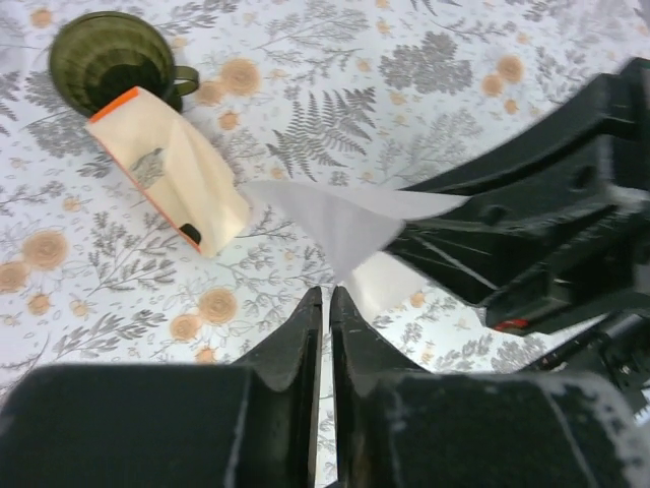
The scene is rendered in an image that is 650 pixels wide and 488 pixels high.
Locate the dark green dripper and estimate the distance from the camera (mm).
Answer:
(107, 59), 390 mm

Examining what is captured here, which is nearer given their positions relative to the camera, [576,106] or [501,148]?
[576,106]

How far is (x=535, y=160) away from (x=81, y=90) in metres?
0.405

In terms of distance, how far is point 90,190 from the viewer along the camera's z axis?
41.8 centimetres

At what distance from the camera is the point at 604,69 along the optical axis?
58.2 centimetres

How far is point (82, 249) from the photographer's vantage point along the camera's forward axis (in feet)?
1.348

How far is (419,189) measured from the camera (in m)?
0.175

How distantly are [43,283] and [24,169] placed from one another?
119 mm

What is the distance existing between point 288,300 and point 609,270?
0.348 m

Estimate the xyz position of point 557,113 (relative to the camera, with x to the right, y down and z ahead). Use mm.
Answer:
(79, -46, 139)

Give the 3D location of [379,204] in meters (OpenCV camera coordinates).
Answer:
(0.022, -0.018, 0.181)

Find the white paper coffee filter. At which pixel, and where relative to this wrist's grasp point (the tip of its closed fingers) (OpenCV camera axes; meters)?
[345, 219], offset (0.009, -0.032, 0.044)

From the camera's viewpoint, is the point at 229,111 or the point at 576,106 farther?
the point at 229,111

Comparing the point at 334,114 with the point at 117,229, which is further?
the point at 334,114

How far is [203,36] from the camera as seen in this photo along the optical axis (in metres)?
0.459

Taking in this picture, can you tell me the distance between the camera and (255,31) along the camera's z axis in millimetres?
473

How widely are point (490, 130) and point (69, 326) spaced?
0.548m

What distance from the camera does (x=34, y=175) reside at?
0.408 meters

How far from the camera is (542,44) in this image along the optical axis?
562mm
